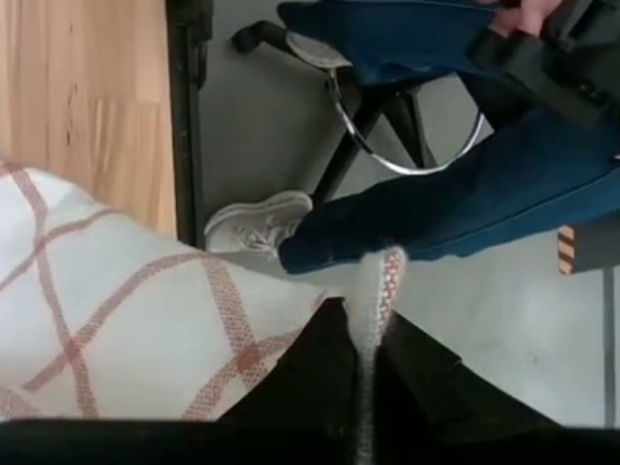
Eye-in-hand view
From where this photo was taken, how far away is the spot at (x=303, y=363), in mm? 73 mm.
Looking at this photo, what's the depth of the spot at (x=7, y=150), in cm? 28.7 cm.
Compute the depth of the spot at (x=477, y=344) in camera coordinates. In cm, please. 150.6 cm.
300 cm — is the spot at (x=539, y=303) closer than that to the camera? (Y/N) Y.
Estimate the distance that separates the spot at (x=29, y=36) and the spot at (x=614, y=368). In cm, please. 214.8 cm.
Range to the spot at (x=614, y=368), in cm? 190.1 cm.
